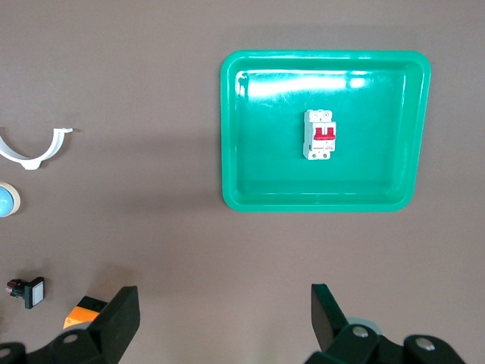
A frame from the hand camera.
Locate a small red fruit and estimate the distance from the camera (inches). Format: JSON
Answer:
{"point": null, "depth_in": null}
How far off are the gripper fingertips from the green tray at (x=242, y=190)? Use inches. A rough figure will do. Format: JSON
Answer:
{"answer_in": 15}
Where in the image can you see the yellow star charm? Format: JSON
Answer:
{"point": null}
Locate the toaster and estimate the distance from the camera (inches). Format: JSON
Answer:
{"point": null, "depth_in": null}
How far forward of the tool tip is the circuit breaker, along the tool axis? Use inches. A rough figure will do. Format: JSON
Answer:
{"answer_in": 11}
